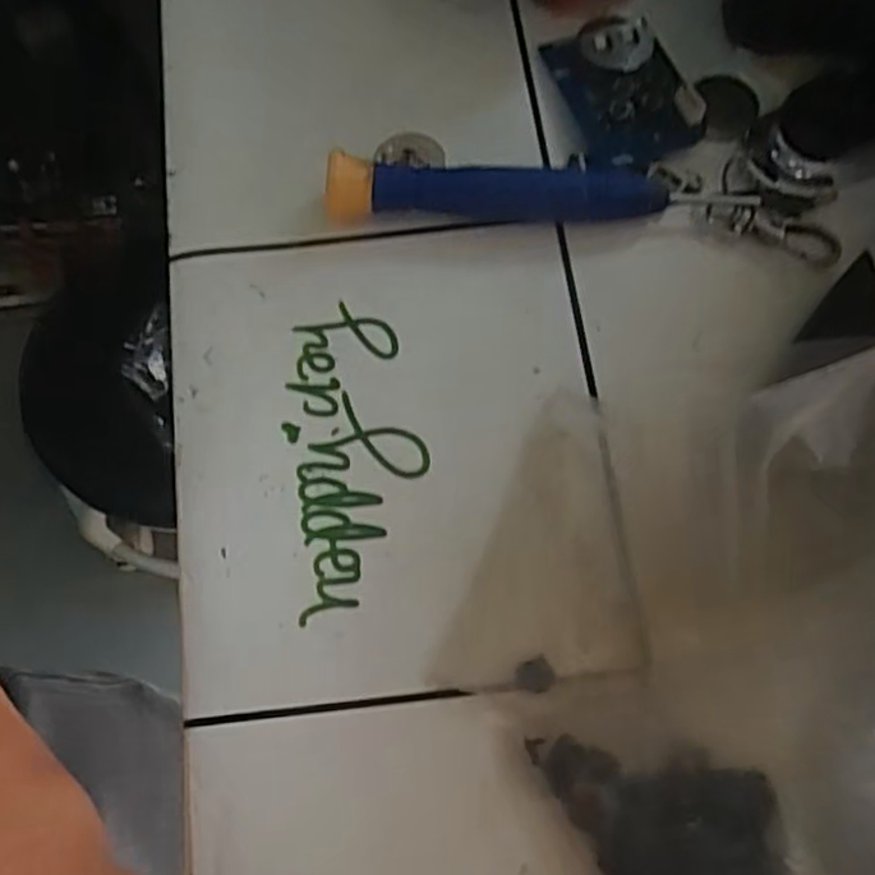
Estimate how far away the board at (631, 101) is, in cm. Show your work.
Edges: (593, 20), (658, 162)
Real span parallel to the image plane ≈ 4.2 cm
Span in pixels = √((658 - 593)² + (162 - 20)²) = 156 px
Focal length ≈ 840 px
Depth = focal length × real span / span in pixels = 840 × 4.2 / 156 = 22.6 cm
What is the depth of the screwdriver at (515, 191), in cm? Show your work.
Edges: (324, 180), (754, 207)
Real span parallel to the image plane ≈ 11.0 cm
Span in pixels = √((754 - 324)² + (207 - 180)²) = 431 px
Depth = focal length × real span / span in pixels = 840 × 11.0 / 431 = 21.4 cm
